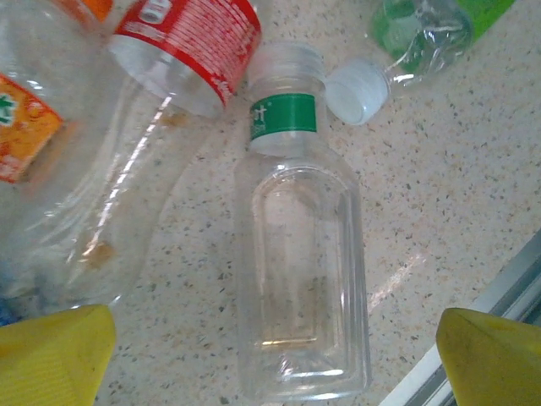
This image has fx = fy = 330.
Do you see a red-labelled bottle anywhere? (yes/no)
yes
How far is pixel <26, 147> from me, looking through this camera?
That's 155 mm.
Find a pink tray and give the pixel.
The camera can't see the pink tray from here.
